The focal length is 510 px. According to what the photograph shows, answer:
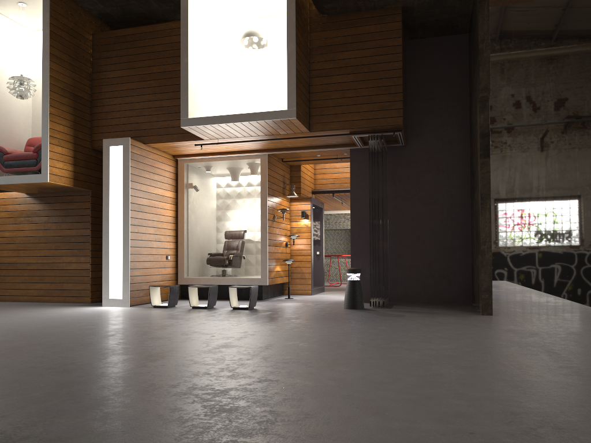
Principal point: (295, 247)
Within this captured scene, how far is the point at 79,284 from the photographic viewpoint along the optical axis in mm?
10088

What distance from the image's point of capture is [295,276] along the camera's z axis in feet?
39.5

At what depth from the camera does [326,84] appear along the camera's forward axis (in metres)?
8.86

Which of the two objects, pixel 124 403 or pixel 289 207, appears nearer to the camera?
pixel 124 403

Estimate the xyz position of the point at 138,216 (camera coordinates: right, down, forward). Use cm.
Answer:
(-293, -57, 956)

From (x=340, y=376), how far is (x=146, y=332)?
309 cm

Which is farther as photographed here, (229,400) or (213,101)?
(213,101)

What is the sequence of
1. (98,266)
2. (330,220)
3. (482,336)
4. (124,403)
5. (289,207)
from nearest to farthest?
(124,403)
(482,336)
(98,266)
(289,207)
(330,220)

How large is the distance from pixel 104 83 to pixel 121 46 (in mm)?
799

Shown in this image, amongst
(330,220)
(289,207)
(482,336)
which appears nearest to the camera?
(482,336)

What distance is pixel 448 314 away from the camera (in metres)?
7.75

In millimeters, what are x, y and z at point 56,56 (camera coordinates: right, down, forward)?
(-4293, -3415, 9173)

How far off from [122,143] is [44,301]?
366 cm

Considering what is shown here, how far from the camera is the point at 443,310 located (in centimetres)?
828

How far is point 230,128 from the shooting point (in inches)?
340

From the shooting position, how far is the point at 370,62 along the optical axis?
8669 millimetres

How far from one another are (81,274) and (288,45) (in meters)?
5.91

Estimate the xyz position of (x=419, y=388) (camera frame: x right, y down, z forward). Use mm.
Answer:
(804, 915, 3304)

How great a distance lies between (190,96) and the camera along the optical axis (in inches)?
339

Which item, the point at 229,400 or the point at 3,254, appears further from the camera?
the point at 3,254

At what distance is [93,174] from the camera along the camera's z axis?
10125 millimetres

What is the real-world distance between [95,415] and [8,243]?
9263 mm

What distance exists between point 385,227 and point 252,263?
4.10m
